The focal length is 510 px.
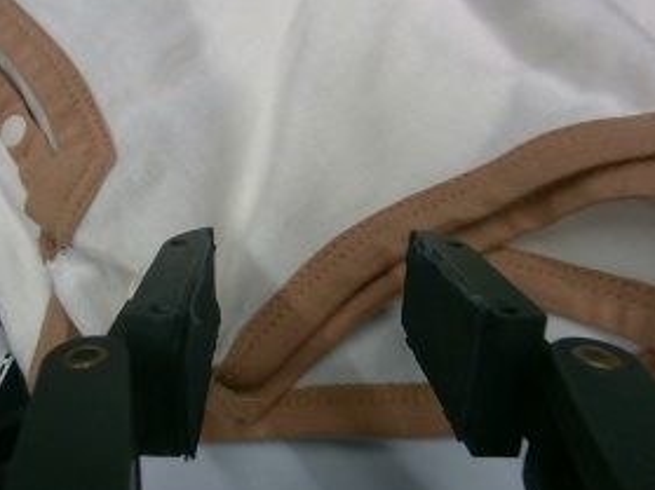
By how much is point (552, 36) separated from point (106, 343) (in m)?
0.135

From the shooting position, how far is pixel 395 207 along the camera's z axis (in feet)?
0.382

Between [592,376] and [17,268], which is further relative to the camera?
[17,268]

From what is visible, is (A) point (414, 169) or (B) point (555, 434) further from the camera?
(A) point (414, 169)

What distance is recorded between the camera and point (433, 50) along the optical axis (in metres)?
0.141

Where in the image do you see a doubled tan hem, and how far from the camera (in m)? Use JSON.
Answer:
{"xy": [336, 301], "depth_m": 0.122}

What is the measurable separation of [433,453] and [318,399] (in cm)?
2.9

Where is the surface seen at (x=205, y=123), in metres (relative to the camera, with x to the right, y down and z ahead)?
(-0.033, -0.033, 0.136)

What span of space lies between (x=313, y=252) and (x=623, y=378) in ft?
0.243

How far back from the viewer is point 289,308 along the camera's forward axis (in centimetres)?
12.3

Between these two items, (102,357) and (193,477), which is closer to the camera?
(102,357)

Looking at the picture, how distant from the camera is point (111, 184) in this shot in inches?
5.04

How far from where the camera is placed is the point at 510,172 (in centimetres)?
12.6

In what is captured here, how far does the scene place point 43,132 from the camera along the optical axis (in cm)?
13.5

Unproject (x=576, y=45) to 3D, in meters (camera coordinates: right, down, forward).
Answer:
(0.064, -0.052, 0.140)

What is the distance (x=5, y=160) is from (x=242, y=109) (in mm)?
68

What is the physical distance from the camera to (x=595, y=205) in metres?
0.127

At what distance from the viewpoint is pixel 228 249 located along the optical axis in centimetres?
11.5
